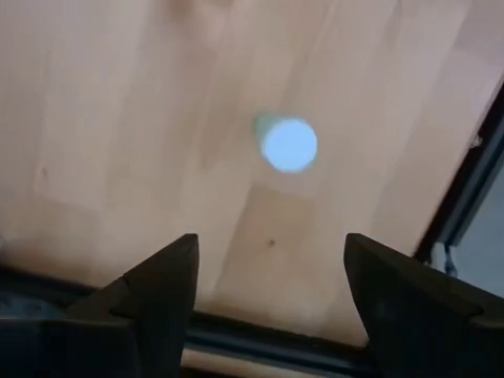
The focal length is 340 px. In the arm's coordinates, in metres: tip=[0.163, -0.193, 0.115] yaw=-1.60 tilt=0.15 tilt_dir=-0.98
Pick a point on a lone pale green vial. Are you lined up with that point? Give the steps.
Lone pale green vial: at (290, 144)
Spot straight below the gripper: (231, 172)
Offset right in the picture: about 0.024 m
Offset up in the picture: about 0.026 m
Picture right, in the arm's axes = (cos(yaw), sin(yaw)) = (cos(-1.60), sin(-1.60)) = (-0.029, -1.000)
Picture up, in the arm's axes = (-sin(yaw), cos(yaw)) = (1.000, -0.029)
Move = offset right * picture right + offset up * picture up = 0.024 * (-0.029, -1.000) + 0.026 * (1.000, -0.029) = (0.025, -0.025) m
New position = tip + move = (0.163, -0.193) + (0.025, -0.025) = (0.188, -0.218) m
Distance to move = sqrt(0.025^2 + (-0.025)^2) = 0.035 m
Lined up (within 0.02 m)? 0.035 >= 0.02, so no
